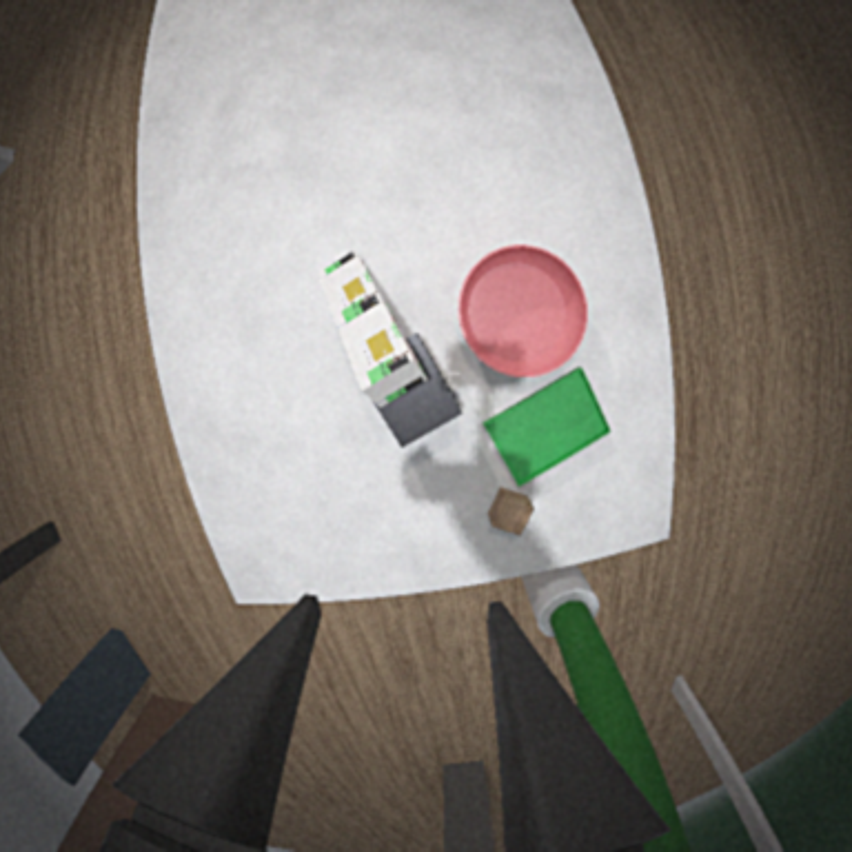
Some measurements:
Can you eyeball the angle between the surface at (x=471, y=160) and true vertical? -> About 90°
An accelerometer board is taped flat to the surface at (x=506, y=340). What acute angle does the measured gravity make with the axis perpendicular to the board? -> About 0°
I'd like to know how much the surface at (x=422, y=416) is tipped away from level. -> About 0°
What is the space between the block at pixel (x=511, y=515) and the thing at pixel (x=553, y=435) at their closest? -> About 9mm
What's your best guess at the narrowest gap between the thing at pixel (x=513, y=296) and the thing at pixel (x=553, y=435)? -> About 21mm
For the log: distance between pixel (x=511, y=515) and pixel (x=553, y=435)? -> About 102mm
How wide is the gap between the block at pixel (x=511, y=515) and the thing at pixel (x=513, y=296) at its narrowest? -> About 130mm
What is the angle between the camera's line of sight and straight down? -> About 14°
